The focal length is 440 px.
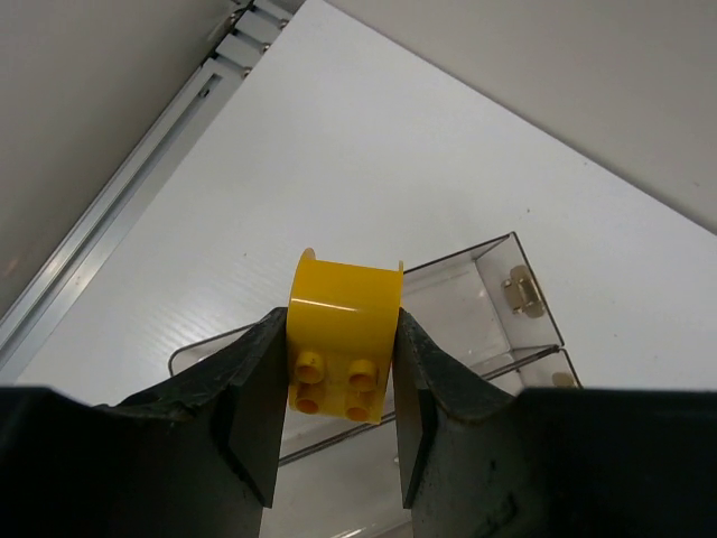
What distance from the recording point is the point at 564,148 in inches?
15.05

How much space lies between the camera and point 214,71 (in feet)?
1.234

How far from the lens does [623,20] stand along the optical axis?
10.77 inches

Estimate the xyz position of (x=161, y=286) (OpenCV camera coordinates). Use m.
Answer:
(-0.139, 0.009, 0.310)

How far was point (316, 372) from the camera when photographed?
0.444ft

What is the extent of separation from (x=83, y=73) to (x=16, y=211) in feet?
0.337

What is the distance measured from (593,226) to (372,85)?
0.726 ft

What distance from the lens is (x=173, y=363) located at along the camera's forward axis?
245mm

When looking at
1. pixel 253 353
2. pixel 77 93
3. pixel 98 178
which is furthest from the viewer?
pixel 98 178

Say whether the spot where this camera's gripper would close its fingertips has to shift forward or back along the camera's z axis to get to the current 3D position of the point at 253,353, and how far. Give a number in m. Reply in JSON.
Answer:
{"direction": "back", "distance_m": 0.047}

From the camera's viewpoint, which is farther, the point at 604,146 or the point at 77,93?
the point at 604,146

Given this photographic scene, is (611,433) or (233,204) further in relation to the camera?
(233,204)

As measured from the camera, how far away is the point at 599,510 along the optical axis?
29mm

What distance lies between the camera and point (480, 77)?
37.6 centimetres

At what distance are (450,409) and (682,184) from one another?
40.1 cm

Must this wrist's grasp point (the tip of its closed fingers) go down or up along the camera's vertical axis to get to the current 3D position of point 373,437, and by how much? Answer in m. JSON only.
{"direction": "down", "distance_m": 0.098}

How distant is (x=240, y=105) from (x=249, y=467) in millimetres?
320

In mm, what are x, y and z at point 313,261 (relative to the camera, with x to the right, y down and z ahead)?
(-15, -4, 143)

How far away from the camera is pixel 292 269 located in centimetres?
32.6

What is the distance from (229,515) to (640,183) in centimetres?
42.6

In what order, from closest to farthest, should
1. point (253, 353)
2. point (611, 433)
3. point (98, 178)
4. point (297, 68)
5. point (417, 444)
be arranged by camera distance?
1. point (611, 433)
2. point (417, 444)
3. point (253, 353)
4. point (98, 178)
5. point (297, 68)

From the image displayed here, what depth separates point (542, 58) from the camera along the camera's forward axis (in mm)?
327

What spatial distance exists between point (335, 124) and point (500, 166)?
142 millimetres

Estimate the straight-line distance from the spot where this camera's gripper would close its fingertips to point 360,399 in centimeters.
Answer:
2.6

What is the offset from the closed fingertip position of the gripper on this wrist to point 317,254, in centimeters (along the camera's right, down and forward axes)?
(-2.5, -3.0, 18.1)

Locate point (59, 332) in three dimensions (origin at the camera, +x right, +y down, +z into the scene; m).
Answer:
(-0.202, 0.040, 0.295)

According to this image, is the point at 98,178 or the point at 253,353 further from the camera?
the point at 98,178
